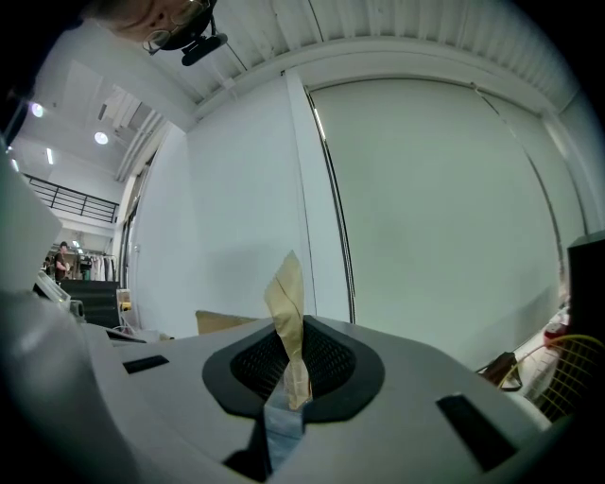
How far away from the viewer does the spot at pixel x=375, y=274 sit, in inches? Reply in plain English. Measured from the camera, the spot at pixel x=375, y=274 is 21.1 inches away.
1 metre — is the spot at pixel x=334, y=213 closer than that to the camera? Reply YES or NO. YES
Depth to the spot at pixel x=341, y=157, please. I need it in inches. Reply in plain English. Measured from the camera, the spot at pixel x=341, y=157 is 26.2 inches away.
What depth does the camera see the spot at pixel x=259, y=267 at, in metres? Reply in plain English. The z-distance from the camera to the spot at pixel x=259, y=267 is 0.524 metres.
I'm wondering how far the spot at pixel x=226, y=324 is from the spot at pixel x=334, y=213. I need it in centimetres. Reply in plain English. The actual distance between the spot at pixel x=334, y=213 and the spot at pixel x=226, y=324 is close to 59.5 centimetres.
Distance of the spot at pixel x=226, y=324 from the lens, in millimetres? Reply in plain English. The spot at pixel x=226, y=324 appears at a camera distance of 493 millimetres.
